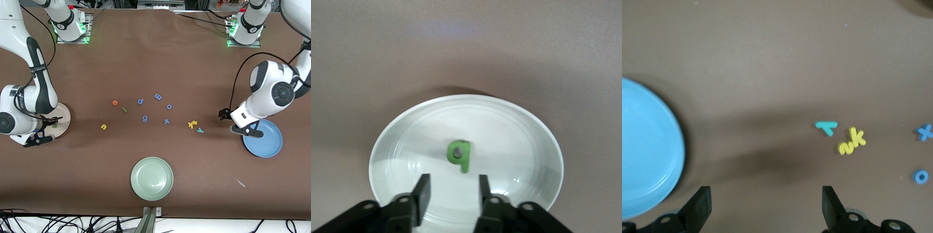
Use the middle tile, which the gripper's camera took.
What side-to-side motion aligns the claw with the beige plate at (525,141)? Answer in inches. right: 2.7 inches
Find the depth of the beige plate at (525,141). Answer in inches. about 7.5 inches
Am I supposed to move up or down in my camera frame to point at the beige plate at (525,141)? up
